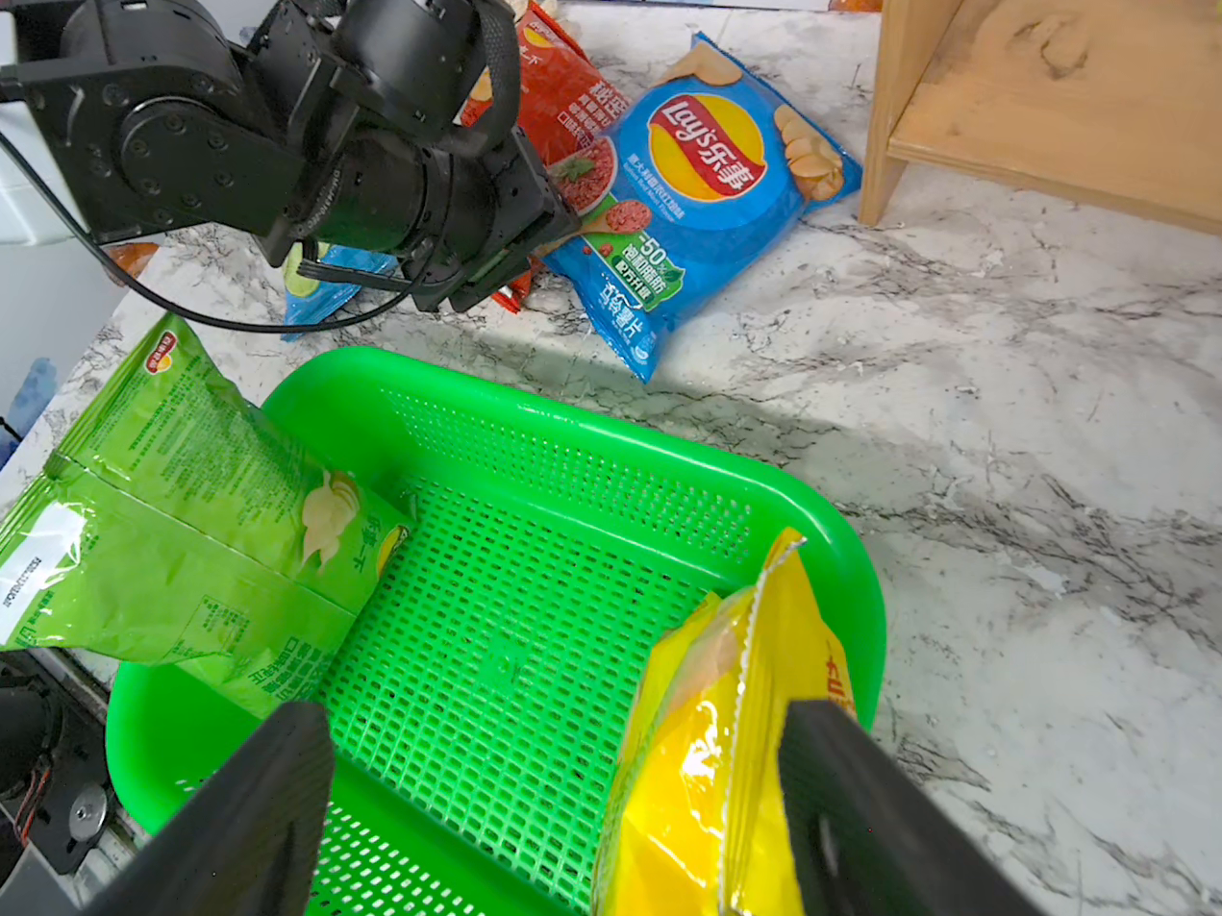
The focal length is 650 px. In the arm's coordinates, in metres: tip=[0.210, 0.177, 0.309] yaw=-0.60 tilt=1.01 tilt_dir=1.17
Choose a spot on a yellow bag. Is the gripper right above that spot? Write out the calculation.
Yellow bag: pixel (696, 891)
Going straight down, the gripper lands at: (654, 760)
Gap right in the picture ≈ 0.009 m
Gap up in the picture ≈ -0.028 m
Picture right, in the arm's axes = (cos(yaw), sin(yaw)) = (cos(-0.60), sin(-0.60)) = (0.825, -0.565)
Picture up, in the arm's axes = (-sin(yaw), cos(yaw)) = (0.565, 0.825)
Move = gap right · picture right + gap up · picture up = 0.009 · (0.825, -0.565) + (-0.028) · (0.565, 0.825) = (-0.008, -0.028) m
Goal = tip + move = (0.210, 0.177) + (-0.008, -0.028) = (0.202, 0.149) m
Length of the move = √((-0.008)² + (-0.028)²) = 0.029 m
Lined up (within 0.02 m)? 0.029 ≥ 0.02, so no
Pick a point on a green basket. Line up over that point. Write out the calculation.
Green basket: pixel (586, 522)
Going straight down, the gripper lands at: (654, 760)
Gap right in the picture ≈ -0.060 m
Gap up in the picture ≈ 0.129 m
Picture right, in the arm's axes = (cos(yaw), sin(yaw)) = (cos(-0.60), sin(-0.60)) = (0.825, -0.565)
Picture up, in the arm's axes = (-sin(yaw), cos(yaw)) = (0.565, 0.825)
Move = gap right · picture right + gap up · picture up = -0.060 · (0.825, -0.565) + 0.129 · (0.565, 0.825) = (0.023, 0.140) m
Goal = tip + move = (0.210, 0.177) + (0.023, 0.140) = (0.233, 0.317) m
Length of the move = √(0.023² + 0.140²) = 0.142 m
Lined up before moving (within 0.02 m)? 0.142 ≥ 0.02, so no
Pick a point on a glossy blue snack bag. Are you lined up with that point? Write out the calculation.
Glossy blue snack bag: pixel (689, 190)
Going straight down, the gripper lands at: (654, 760)
Gap right in the picture ≈ 0.031 m
Gap up in the picture ≈ 0.312 m
Picture right, in the arm's axes = (cos(yaw), sin(yaw)) = (cos(-0.60), sin(-0.60)) = (0.825, -0.565)
Picture up, in the arm's axes = (-sin(yaw), cos(yaw)) = (0.565, 0.825)
Move = gap right · picture right + gap up · picture up = 0.031 · (0.825, -0.565) + 0.312 · (0.565, 0.825) = (0.202, 0.240) m
Goal = tip + move = (0.210, 0.177) + (0.202, 0.240) = (0.412, 0.417) m
Length of the move = √(0.202² + 0.240²) = 0.314 m
Lined up (within 0.02 m)? 0.314 ≥ 0.02, so no
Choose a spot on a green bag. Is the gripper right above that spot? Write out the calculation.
Green bag: pixel (183, 542)
Going straight down, the gripper lands at: (654, 760)
Gap right in the picture ≈ -0.234 m
Gap up in the picture ≈ 0.088 m
Picture right, in the arm's axes = (cos(yaw), sin(yaw)) = (cos(-0.60), sin(-0.60)) = (0.825, -0.565)
Picture up, in the arm's axes = (-sin(yaw), cos(yaw)) = (0.565, 0.825)
Move = gap right · picture right + gap up · picture up = -0.234 · (0.825, -0.565) + 0.088 · (0.565, 0.825) = (-0.143, 0.205) m
Goal = tip + move = (0.210, 0.177) + (-0.143, 0.205) = (0.067, 0.382) m
Length of the move = √((-0.143)² + 0.205²) = 0.250 m
Lined up (within 0.02 m)? 0.250 ≥ 0.02, so no
